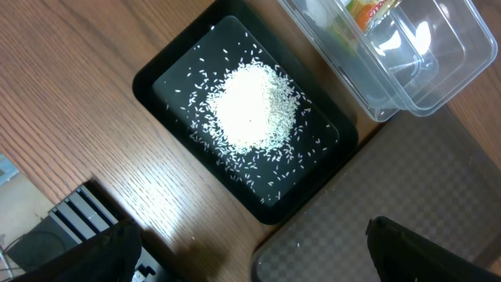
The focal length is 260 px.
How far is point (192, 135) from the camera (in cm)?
36.5
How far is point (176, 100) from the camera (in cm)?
36.1
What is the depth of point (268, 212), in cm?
38.1
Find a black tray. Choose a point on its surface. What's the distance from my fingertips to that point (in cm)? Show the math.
Where the fingertips would meet: at (250, 231), depth ≈ 9.5 cm
Black tray: at (228, 26), depth ≈ 36.3 cm
Ahead = object depth - fingertip depth = 36.3 - 9.5 = 26.8 cm
Right of the fingertips ≈ -3.3 cm
Down from the fingertips ≈ -19.8 cm
Total distance = √(ahead² + right² + down²) = √(26.8² + (-3.3)² + (-19.8)²) = 33.5 cm
